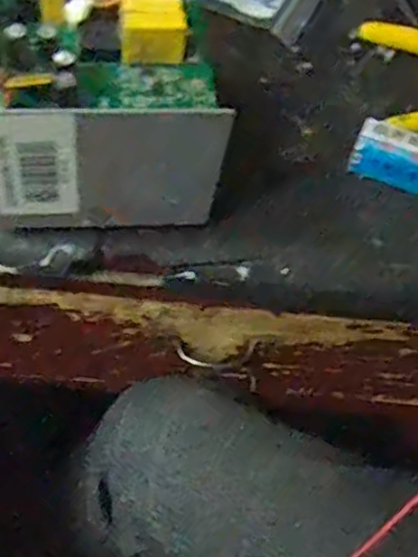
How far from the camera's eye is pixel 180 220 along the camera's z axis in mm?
321

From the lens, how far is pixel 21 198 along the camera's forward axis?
0.959ft

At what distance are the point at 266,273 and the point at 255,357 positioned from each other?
10.3 centimetres

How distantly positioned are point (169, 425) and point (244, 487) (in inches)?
2.47

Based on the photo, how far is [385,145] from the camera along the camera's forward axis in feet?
1.165

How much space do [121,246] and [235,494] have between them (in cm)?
18.8

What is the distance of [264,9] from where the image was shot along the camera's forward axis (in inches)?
16.66

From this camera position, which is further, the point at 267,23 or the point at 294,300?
the point at 267,23

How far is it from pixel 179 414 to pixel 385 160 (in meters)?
0.197

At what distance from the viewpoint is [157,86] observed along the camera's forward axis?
29.9 centimetres

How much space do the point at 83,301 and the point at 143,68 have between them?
0.479ft

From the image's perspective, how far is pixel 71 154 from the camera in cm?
27.6

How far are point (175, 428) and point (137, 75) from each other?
0.223m

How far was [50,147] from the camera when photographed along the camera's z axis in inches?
10.66

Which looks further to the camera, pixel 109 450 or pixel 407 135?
pixel 109 450

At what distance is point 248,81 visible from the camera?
1.304ft

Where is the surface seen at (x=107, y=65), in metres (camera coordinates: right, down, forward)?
(-0.045, -0.092, 0.299)

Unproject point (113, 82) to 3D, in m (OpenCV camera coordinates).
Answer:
(-0.042, -0.084, 0.296)

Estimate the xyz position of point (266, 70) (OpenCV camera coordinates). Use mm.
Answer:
(32, -118, 399)

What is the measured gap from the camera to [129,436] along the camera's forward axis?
0.417m

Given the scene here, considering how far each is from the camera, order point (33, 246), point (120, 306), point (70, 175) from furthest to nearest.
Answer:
point (120, 306) > point (33, 246) > point (70, 175)

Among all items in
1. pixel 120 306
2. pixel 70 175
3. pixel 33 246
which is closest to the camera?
pixel 70 175

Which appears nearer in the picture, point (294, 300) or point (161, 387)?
point (294, 300)
